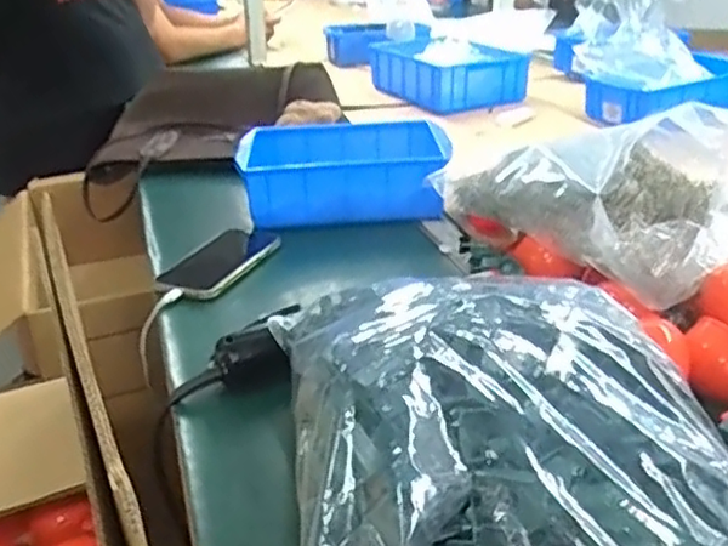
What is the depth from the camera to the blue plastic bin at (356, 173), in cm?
95.6
